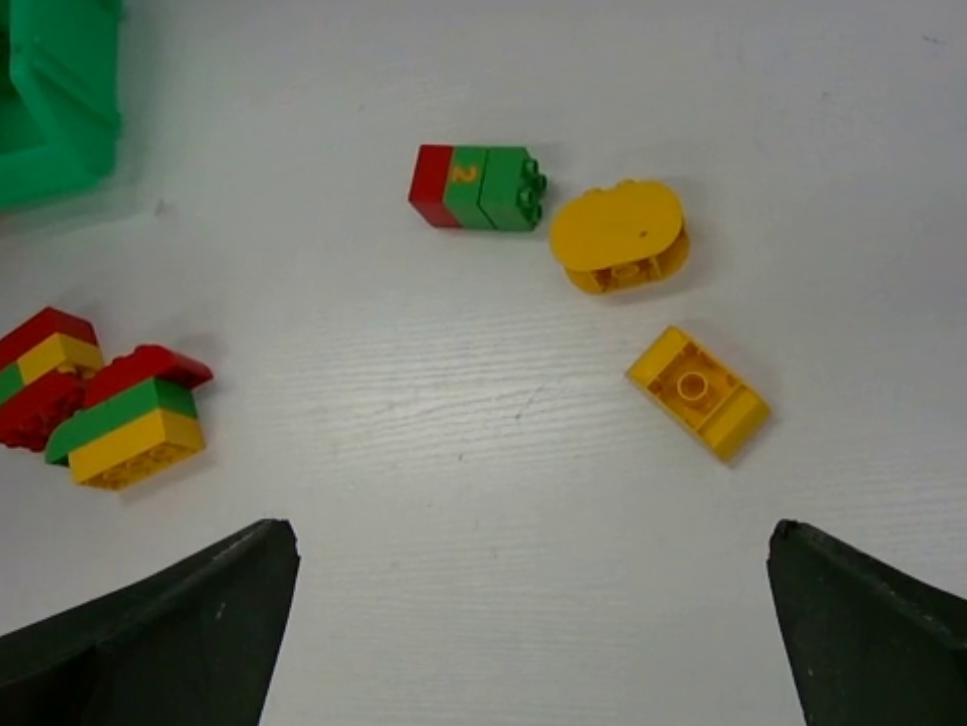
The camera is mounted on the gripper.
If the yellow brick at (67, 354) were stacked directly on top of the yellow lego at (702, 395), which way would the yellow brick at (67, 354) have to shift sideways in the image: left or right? Right.
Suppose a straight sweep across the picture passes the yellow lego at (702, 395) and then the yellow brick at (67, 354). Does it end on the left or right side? Left.
